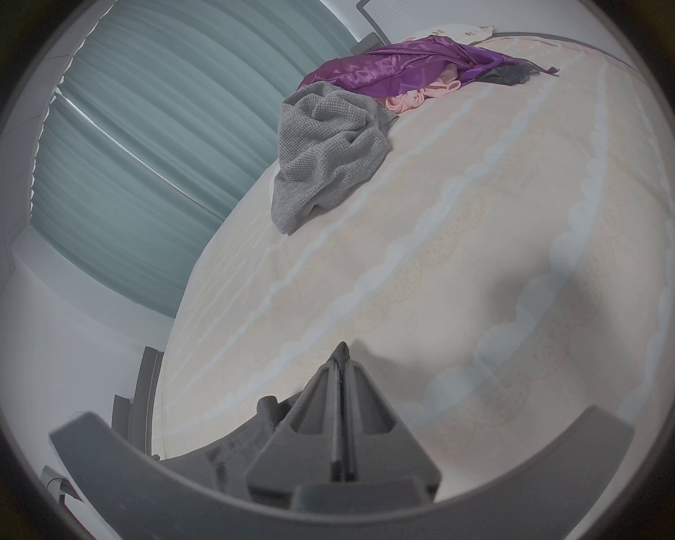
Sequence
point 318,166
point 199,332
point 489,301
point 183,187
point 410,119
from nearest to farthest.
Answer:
1. point 489,301
2. point 318,166
3. point 410,119
4. point 199,332
5. point 183,187

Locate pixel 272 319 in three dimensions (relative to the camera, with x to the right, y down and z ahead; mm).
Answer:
(-65, 49, 172)

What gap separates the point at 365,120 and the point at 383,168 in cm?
5.8

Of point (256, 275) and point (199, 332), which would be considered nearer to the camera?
point (256, 275)

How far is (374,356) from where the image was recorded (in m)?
0.094

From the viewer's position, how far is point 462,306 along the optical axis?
0.256 feet

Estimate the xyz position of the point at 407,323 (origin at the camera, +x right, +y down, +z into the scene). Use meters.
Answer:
(0.037, 0.028, 0.092)

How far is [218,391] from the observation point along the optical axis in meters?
0.178

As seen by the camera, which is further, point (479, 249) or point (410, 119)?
point (410, 119)

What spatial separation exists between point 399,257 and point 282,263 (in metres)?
0.144

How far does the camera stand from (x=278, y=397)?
121 millimetres

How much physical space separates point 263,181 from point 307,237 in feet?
2.255

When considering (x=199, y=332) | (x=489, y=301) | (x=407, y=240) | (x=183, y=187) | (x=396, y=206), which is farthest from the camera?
(x=183, y=187)

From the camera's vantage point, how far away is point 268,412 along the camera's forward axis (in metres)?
0.088

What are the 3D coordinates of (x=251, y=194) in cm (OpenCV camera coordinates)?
(-39.6, -34.8, 75.2)

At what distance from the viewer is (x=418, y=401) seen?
0.070 m

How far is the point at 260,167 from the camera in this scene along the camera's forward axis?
3.772 ft

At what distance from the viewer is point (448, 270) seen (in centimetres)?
9.0

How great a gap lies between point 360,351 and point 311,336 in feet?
0.142

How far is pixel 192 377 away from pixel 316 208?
0.374 m

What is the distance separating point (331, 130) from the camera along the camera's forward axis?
165mm

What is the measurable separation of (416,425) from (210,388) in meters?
0.265

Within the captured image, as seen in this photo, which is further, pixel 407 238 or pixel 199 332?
pixel 199 332
